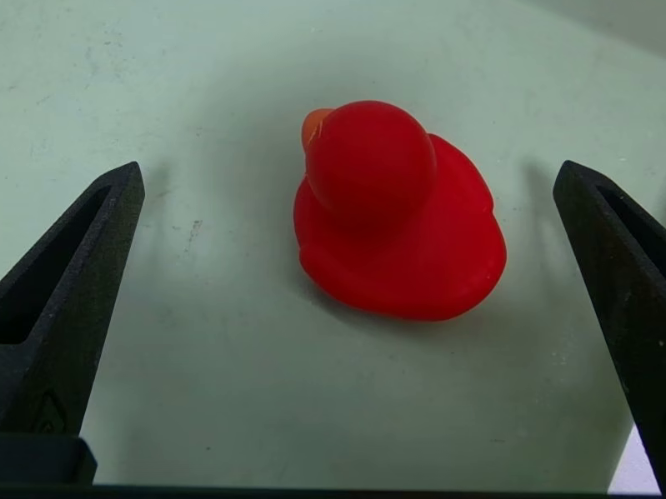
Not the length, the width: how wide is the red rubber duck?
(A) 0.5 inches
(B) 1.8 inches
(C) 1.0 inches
(B) 1.8 inches
